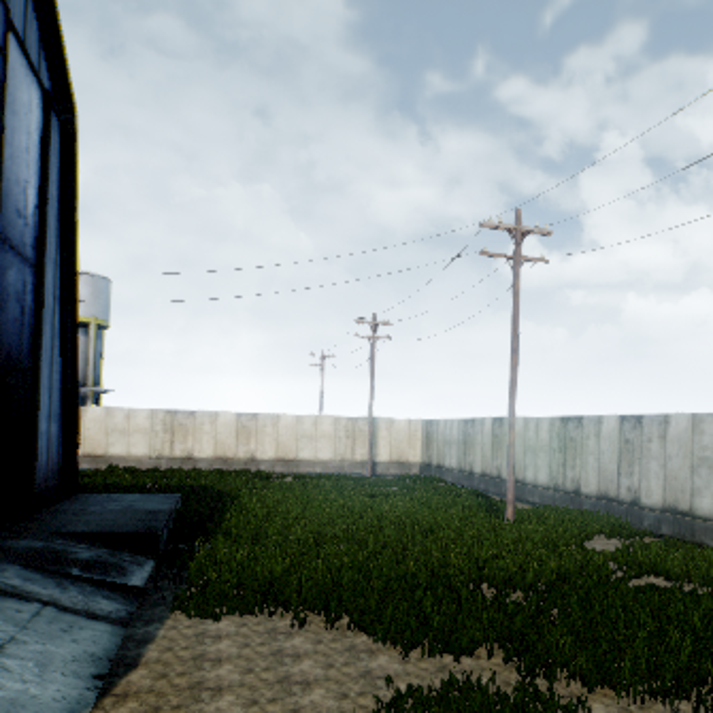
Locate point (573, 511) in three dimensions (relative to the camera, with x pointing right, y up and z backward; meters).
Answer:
(7.49, -5.40, -22.35)

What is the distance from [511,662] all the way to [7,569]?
7949mm

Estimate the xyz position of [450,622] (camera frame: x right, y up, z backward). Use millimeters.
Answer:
(1379, -3886, -9442)

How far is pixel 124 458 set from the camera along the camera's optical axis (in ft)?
134

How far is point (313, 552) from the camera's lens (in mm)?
14468

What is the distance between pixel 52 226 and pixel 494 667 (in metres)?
16.8

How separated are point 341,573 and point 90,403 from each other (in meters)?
38.0

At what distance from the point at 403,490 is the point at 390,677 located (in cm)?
2397

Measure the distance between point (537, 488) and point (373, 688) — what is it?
2124 centimetres

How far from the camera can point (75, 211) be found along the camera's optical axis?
832 inches

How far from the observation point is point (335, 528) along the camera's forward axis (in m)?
17.1

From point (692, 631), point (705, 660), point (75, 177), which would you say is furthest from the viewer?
point (75, 177)

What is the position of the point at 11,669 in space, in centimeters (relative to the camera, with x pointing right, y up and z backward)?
(-372, -345, -745)

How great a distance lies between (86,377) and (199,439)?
417 inches

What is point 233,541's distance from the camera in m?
16.0

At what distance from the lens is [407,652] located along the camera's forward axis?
8.64 metres

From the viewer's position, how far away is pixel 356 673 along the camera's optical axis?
8.11 metres

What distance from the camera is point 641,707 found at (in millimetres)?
7065

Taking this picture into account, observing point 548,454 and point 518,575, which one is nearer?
point 518,575

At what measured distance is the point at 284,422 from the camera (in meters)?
42.8

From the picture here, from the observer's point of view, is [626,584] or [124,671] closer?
[124,671]

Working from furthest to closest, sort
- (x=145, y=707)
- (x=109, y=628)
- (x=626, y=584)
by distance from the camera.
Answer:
(x=626, y=584) > (x=109, y=628) > (x=145, y=707)
